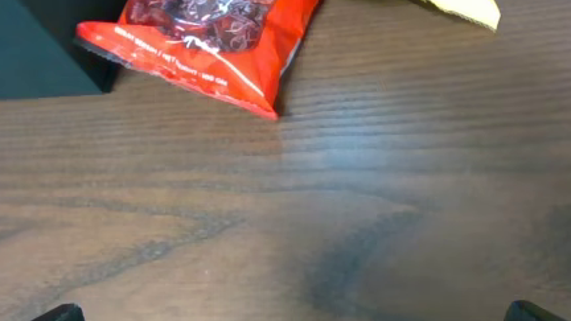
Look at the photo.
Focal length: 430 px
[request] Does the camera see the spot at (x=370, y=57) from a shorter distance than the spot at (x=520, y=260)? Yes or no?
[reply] No.
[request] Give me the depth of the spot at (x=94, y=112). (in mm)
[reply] 244 millimetres.
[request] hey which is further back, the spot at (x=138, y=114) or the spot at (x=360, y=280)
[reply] The spot at (x=138, y=114).
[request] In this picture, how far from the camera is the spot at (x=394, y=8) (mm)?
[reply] 240 millimetres.
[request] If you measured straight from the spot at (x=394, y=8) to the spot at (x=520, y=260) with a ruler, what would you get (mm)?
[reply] 147 millimetres.
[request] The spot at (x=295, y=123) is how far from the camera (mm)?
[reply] 217 millimetres.
